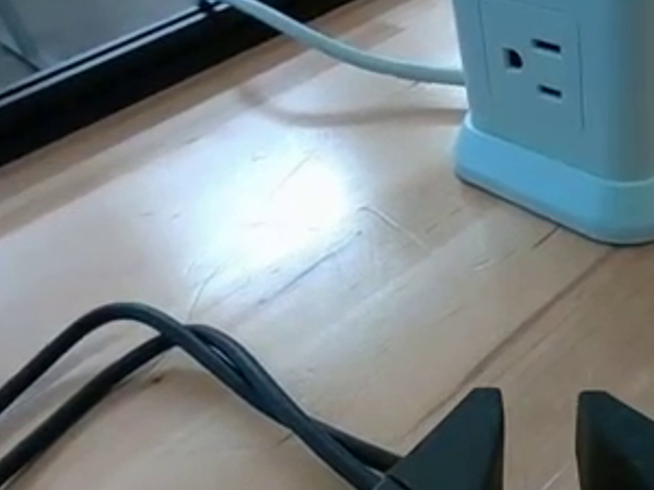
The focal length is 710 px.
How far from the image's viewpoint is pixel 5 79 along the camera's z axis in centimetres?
286.6

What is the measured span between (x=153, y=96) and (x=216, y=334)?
186mm

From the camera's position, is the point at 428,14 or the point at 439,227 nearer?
the point at 439,227

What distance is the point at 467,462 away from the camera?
0.244 feet

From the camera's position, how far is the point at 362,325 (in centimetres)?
18.7

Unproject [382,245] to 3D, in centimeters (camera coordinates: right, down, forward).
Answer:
(1.7, 0.0, 21.2)

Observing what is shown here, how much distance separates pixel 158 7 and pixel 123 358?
3034 millimetres

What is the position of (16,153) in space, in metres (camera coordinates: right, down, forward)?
(-0.124, -0.036, 0.321)

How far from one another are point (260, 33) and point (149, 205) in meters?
0.132

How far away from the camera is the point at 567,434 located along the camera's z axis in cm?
14.2

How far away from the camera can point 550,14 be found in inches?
6.66

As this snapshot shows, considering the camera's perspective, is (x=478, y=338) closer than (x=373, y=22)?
Yes

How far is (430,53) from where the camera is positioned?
307mm

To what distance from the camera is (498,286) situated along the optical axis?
18.4cm

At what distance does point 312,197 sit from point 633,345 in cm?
12.1

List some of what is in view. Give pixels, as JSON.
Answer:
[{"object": "black cable", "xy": [97, 371]}]

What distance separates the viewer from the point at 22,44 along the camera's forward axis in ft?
9.799

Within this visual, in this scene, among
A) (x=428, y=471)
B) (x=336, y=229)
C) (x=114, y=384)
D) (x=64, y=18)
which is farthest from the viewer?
(x=64, y=18)
